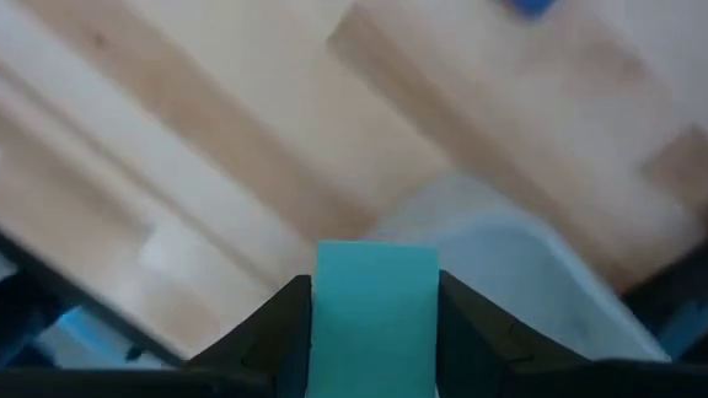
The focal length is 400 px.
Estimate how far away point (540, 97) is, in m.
0.190
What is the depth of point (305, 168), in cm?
22.3
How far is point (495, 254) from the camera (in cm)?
22.7
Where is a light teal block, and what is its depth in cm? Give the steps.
Pixel: (374, 331)
Edge pixels: (313, 329), (436, 335)
Size in pixels = √((436 - 313)² + (335 - 329)²) = 123 px
True size ≈ 2.8 cm
Distance from the camera = focal length · true size / size in pixels = 400 · 2.8 / 123 = 9.1 cm
